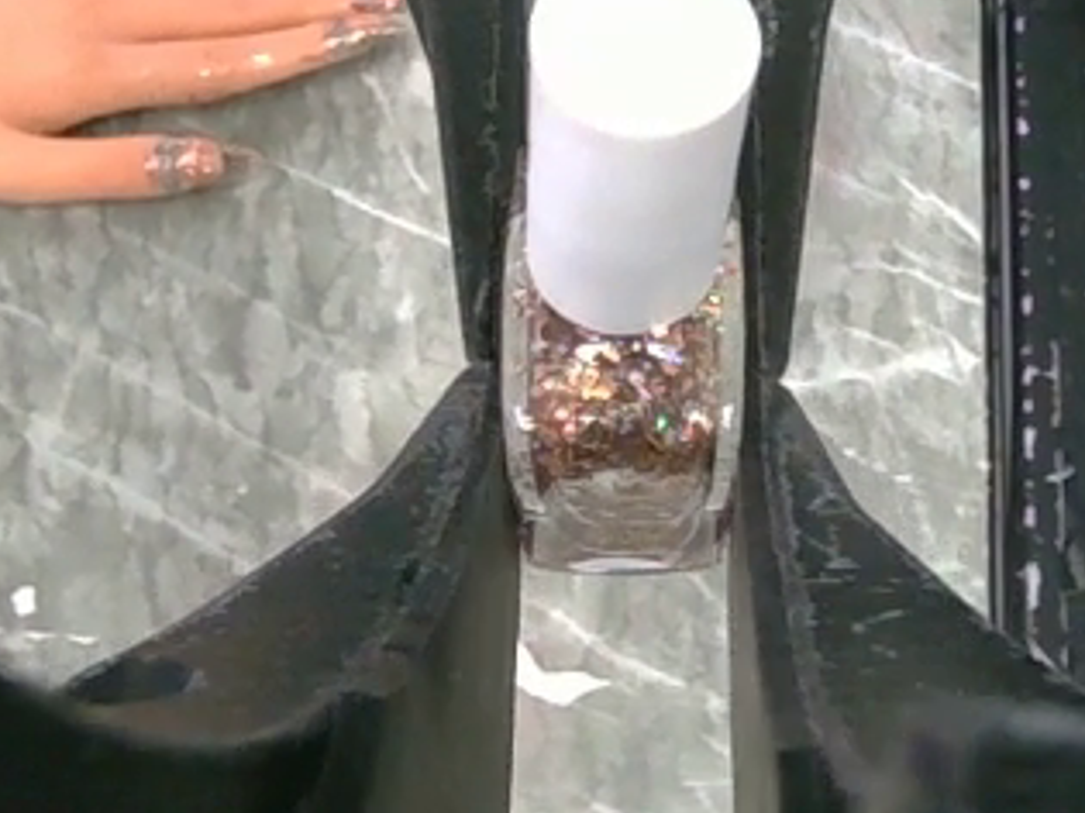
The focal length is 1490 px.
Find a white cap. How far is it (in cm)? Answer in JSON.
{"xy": [642, 22], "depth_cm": 9.8}
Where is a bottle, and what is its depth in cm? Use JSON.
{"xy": [621, 380], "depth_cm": 12.2}
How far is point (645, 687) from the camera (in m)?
0.388
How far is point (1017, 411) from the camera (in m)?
0.429
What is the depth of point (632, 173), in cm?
10.1
